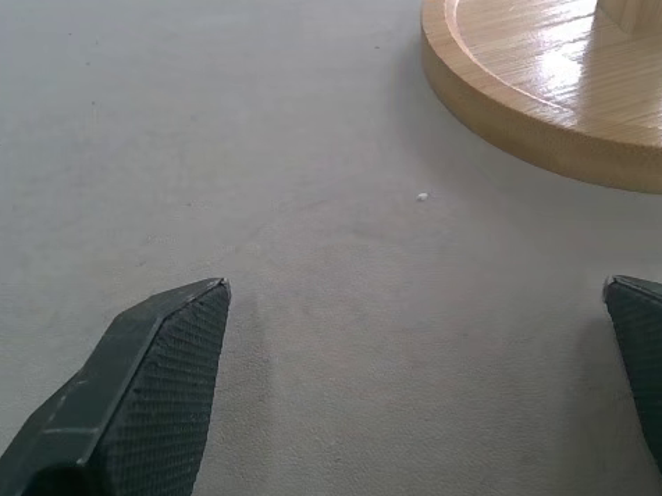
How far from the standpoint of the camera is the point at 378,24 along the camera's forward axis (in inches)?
7.58

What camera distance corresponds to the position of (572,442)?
3.40 inches

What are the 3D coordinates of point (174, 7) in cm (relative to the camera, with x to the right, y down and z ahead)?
(-6.0, -9.3, 21.9)

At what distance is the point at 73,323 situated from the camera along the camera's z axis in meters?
0.115

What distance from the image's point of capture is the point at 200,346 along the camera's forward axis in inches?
3.56

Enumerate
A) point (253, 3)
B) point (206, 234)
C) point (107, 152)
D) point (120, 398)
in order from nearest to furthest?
point (120, 398)
point (206, 234)
point (107, 152)
point (253, 3)

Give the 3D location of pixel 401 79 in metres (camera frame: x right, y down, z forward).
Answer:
(0.021, -0.051, 0.167)

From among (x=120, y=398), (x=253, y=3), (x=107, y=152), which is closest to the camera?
(x=120, y=398)

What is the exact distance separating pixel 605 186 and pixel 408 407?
0.074 meters

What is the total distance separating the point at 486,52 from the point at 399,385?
0.100 m

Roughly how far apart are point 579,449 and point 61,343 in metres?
0.098

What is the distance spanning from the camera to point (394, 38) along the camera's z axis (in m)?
0.185

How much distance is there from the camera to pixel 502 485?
8.3 centimetres

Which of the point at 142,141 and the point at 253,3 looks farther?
the point at 253,3

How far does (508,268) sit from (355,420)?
4.5cm

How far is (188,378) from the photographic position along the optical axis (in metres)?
0.084

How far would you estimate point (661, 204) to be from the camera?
0.119m

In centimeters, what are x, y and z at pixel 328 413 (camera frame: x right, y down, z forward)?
(0.0, 2.9, 9.4)

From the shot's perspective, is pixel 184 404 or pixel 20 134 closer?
pixel 184 404

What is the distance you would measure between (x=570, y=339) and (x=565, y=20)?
0.352 feet

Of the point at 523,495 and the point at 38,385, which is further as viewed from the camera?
the point at 38,385

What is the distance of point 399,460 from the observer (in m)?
0.087
